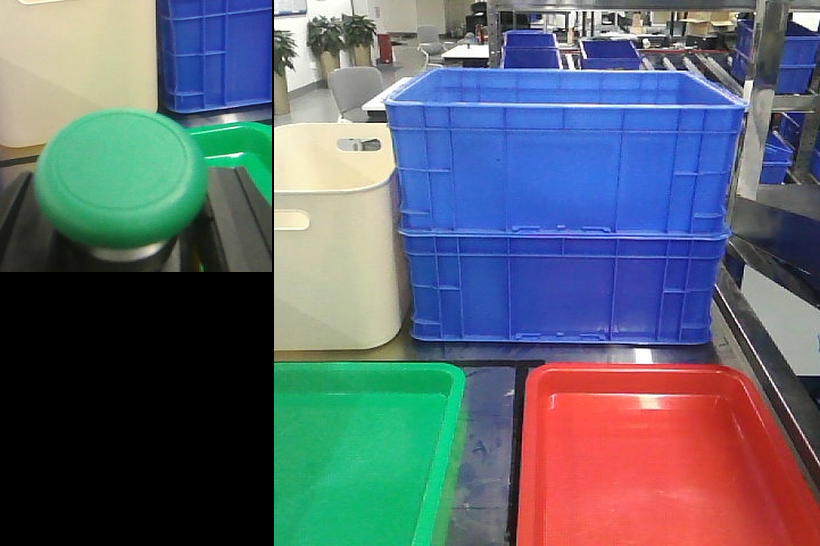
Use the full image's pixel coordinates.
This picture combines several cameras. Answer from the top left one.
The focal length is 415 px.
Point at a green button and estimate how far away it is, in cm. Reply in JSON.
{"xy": [119, 178], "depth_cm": 8.3}
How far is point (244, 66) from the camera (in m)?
0.548
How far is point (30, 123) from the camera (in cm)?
50.5
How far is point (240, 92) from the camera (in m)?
0.562
